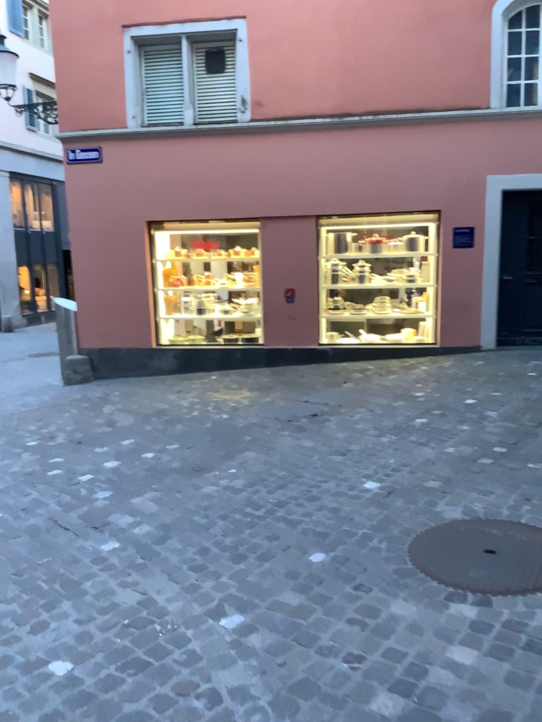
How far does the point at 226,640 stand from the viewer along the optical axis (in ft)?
7.21

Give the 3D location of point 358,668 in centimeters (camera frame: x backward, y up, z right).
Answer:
(-199, -104, 29)

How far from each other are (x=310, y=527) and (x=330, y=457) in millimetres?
1185

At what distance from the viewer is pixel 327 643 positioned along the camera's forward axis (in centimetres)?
213

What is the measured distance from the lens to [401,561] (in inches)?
106

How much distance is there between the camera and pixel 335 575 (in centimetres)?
260

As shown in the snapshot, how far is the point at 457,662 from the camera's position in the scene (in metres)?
1.98

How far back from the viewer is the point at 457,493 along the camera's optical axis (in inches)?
134

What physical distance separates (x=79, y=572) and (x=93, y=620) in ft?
1.55

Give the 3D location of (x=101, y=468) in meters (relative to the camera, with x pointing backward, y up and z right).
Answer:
(-4.44, -0.84, -1.23)

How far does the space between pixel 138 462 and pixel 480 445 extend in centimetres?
247

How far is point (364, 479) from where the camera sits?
3740 mm

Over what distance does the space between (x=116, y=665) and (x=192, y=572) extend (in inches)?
26.6

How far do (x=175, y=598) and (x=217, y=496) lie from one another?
3.84 feet

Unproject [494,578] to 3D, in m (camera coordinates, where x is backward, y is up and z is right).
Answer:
(-2.49, -0.93, 0.92)

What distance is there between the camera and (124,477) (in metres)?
4.20

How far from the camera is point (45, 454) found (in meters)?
4.93
